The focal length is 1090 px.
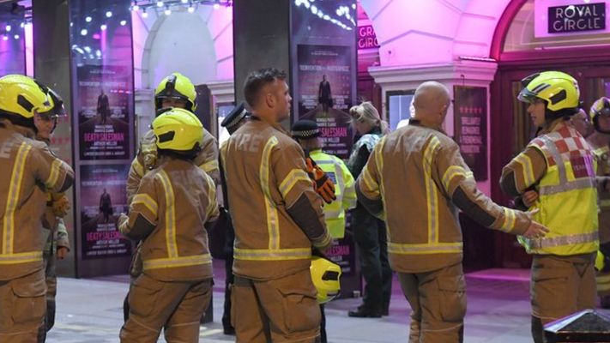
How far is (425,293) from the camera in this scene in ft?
20.8

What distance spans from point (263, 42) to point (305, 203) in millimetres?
6386

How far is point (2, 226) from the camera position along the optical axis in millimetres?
6563

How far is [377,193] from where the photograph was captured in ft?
21.9

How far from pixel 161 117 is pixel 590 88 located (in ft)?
25.2

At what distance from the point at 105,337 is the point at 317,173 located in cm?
451

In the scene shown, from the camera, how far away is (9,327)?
21.6 feet

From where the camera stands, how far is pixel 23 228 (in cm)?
662

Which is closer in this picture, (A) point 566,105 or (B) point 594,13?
(A) point 566,105

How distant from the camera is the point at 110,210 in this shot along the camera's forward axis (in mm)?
14541

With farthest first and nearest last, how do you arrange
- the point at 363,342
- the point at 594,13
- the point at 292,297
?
the point at 594,13
the point at 363,342
the point at 292,297

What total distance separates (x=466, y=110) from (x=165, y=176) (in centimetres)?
742

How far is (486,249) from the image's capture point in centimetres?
1393

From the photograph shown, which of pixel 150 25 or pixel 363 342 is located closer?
pixel 363 342

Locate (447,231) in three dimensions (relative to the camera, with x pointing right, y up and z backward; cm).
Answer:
(82, -34, -630)

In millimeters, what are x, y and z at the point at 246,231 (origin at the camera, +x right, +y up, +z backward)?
(-318, -330, -5912)

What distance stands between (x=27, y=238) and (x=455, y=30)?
792 centimetres

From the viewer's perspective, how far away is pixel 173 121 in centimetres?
674

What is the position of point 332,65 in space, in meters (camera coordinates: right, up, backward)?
(0.30, 1.16, -11.89)

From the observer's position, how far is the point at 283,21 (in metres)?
11.7

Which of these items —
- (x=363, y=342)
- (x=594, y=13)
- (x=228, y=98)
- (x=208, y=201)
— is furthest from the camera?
(x=228, y=98)

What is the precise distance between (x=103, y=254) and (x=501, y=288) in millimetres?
5387

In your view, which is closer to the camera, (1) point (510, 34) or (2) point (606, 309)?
(2) point (606, 309)
